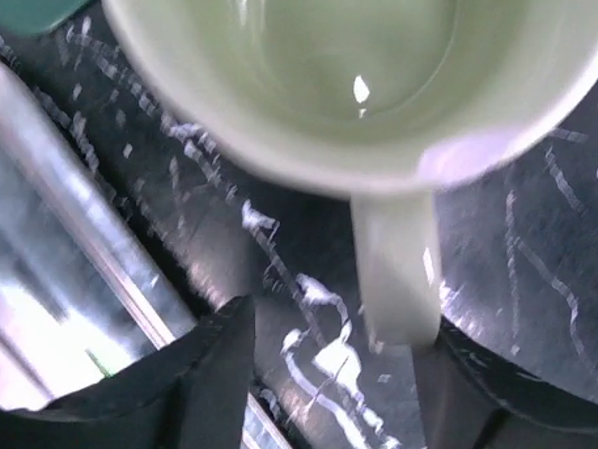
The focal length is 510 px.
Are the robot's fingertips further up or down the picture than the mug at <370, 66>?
The robot's fingertips are further down in the picture.
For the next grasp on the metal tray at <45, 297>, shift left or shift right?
My answer: left.
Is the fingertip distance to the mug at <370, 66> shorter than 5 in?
yes
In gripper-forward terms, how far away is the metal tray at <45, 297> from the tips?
Approx. 1.8 cm.
